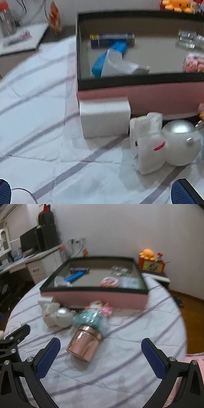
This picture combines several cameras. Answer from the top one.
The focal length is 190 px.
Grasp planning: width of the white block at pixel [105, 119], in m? approx. 0.048 m
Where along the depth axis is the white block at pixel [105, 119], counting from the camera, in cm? approx. 18.5 cm
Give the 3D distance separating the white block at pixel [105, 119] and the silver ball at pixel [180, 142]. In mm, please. approx. 74 mm
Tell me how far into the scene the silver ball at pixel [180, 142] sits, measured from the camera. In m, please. approx. 0.148 m
